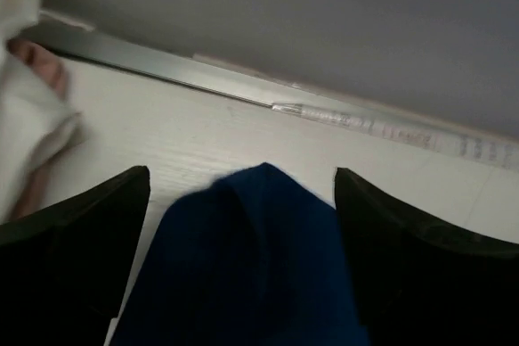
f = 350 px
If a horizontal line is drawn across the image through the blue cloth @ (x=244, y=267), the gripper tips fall above it.
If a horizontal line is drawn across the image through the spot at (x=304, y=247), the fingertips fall above it.
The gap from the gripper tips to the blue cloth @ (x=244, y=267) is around 89 millimeters.
